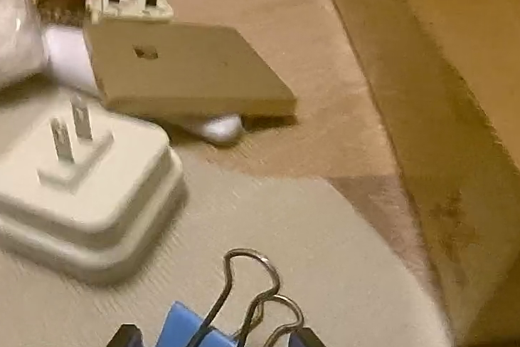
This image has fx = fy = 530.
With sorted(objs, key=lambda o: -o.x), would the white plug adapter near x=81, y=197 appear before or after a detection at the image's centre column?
After.

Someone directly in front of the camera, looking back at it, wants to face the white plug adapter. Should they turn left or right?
Right.

